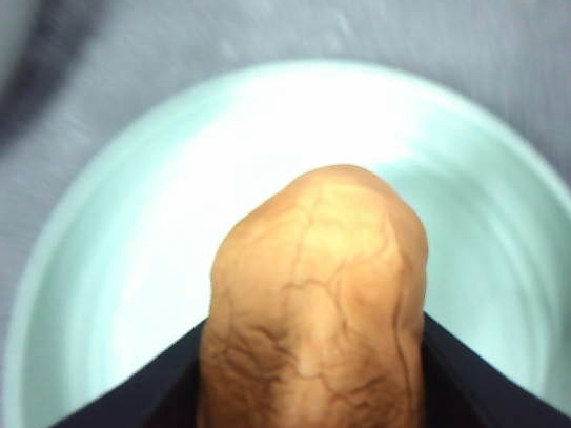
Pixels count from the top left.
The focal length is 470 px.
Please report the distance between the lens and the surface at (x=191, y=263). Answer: 19.1 centimeters
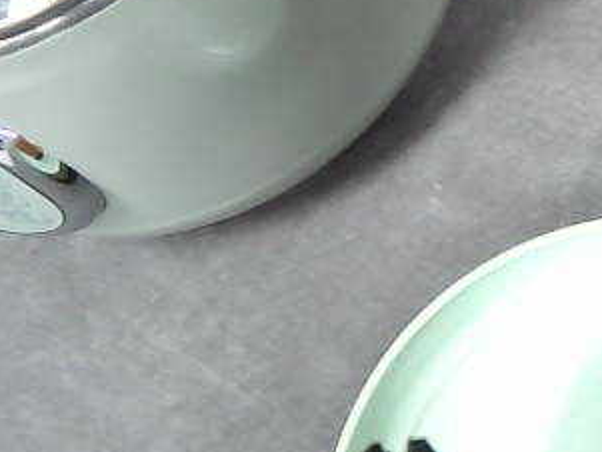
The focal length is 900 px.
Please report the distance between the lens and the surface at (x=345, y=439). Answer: 27.8 centimeters
